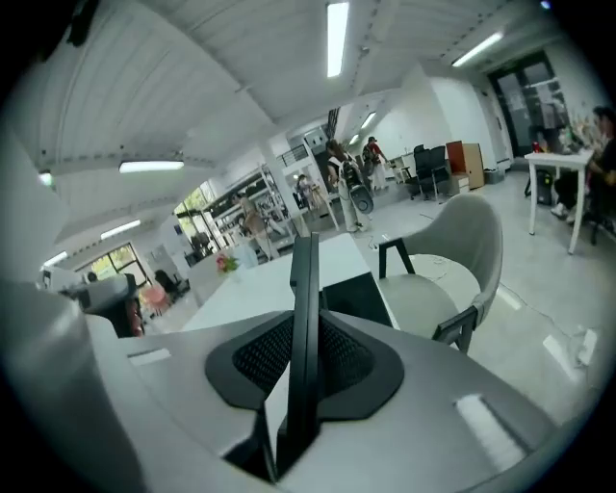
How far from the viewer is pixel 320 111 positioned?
105.26 inches

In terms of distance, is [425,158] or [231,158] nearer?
[425,158]

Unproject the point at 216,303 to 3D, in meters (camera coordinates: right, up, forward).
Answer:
(-0.407, -0.275, 0.552)

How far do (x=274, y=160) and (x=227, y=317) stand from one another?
11.766ft

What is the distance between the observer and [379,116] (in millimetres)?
3392

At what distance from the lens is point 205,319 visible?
467 mm

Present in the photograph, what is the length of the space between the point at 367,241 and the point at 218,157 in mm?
4107

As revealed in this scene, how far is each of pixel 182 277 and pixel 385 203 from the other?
24.540ft

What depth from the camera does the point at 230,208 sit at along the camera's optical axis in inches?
131.02

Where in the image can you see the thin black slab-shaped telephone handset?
(304,279)

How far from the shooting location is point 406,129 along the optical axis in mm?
2781

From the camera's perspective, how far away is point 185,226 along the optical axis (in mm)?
5099

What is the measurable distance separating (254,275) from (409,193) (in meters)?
3.895

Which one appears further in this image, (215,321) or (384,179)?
(384,179)

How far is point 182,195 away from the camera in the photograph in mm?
3559

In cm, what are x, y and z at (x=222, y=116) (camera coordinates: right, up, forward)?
(-151.6, 220.4, 188.6)

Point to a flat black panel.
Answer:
(355,292)

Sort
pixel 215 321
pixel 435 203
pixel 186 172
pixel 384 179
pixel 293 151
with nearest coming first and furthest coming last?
pixel 215 321
pixel 435 203
pixel 186 172
pixel 384 179
pixel 293 151

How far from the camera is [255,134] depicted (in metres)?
2.946
